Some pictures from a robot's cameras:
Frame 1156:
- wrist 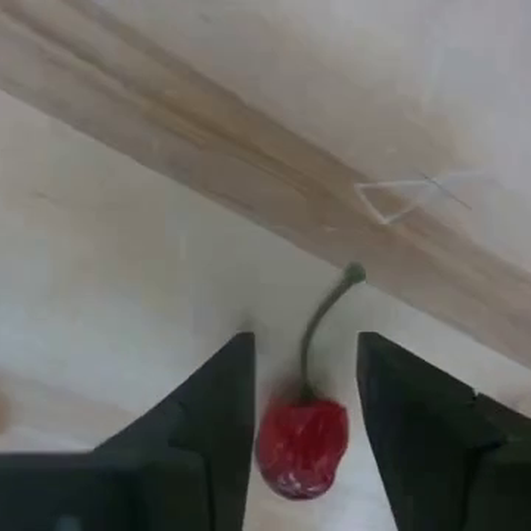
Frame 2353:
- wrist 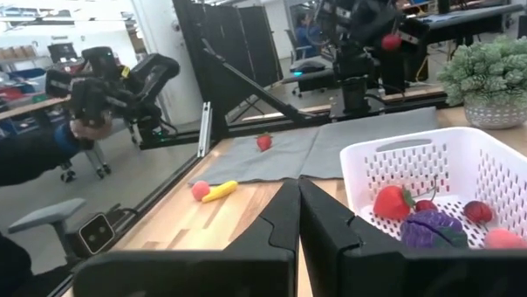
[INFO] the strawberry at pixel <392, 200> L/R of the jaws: right
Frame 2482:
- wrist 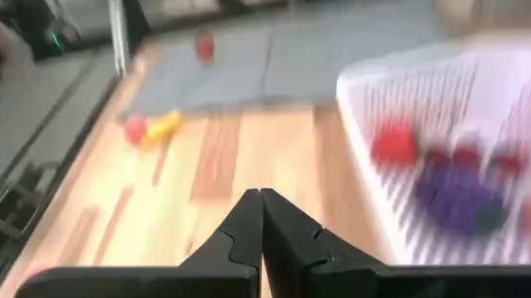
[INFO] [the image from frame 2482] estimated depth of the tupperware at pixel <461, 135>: 12 inches
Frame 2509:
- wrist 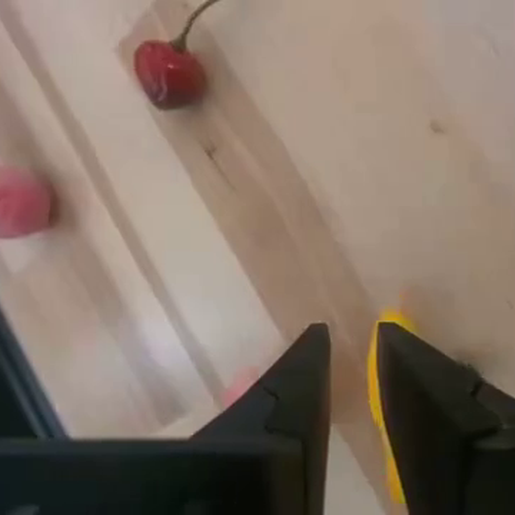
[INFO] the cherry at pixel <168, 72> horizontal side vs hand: left
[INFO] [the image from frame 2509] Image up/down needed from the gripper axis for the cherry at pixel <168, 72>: up
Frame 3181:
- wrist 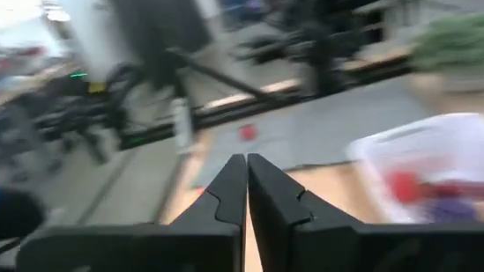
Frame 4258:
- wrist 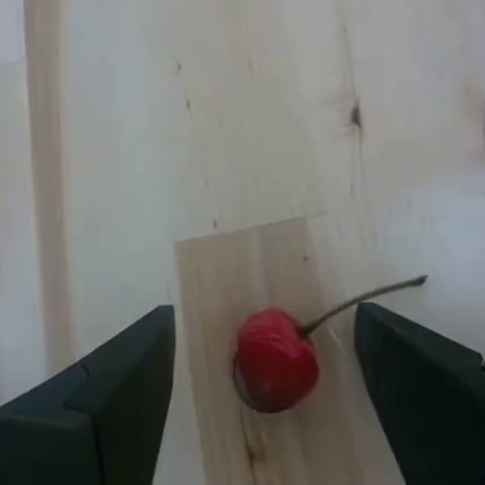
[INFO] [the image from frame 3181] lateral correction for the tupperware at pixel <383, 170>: right by 8 inches
